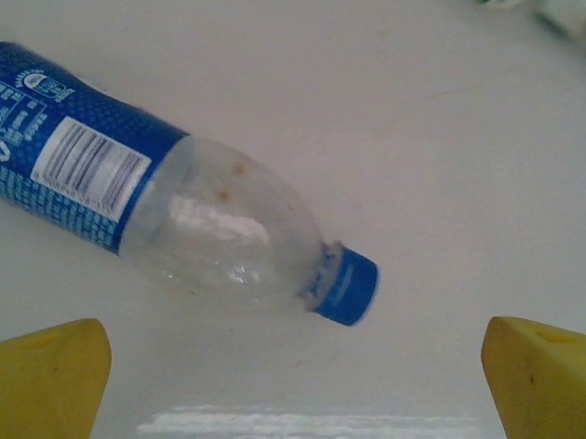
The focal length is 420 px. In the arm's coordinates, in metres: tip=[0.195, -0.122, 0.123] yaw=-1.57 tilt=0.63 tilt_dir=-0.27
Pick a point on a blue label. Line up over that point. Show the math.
Blue label: at (40, 139)
Where the gripper would land: (256, 297)
Gap right in the picture ≈ -0.073 m
Gap up in the picture ≈ 0.056 m
Picture right, in the arm's axes = (cos(yaw), sin(yaw)) = (cos(-1.57), sin(-1.57)) = (0.001, -1.000)
Picture up, in the arm's axes = (-sin(yaw), cos(yaw)) = (1.000, 0.001)
Move = gap right × picture right + gap up × picture up = -0.073 × (0.001, -1.000) + 0.056 × (1.000, 0.001) = (0.056, 0.073) m
Goal = tip + move = (0.195, -0.122) + (0.056, 0.073) = (0.251, -0.049) m
Distance to move = √(0.056² + 0.073²) = 0.092 m
Lined up before moving (within 0.02 m)? 0.092 ≥ 0.02, so no
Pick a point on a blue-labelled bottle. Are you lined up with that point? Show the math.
Blue-labelled bottle: at (80, 175)
Where the gripper would land: (256, 297)
Gap right in the picture ≈ -0.061 m
Gap up in the picture ≈ 0.044 m
Picture right, in the arm's axes = (cos(yaw), sin(yaw)) = (cos(-1.57), sin(-1.57)) = (0.001, -1.000)
Picture up, in the arm's axes = (-sin(yaw), cos(yaw)) = (1.000, 0.001)
Move = gap right × picture right + gap up × picture up = -0.061 × (0.001, -1.000) + 0.044 × (1.000, 0.001) = (0.044, 0.061) m
Goal = tip + move = (0.195, -0.122) + (0.044, 0.061) = (0.239, -0.061) m
Distance to move = √(0.044² + 0.061²) = 0.075 m
Lined up (within 0.02 m)? 0.075 ≥ 0.02, so no
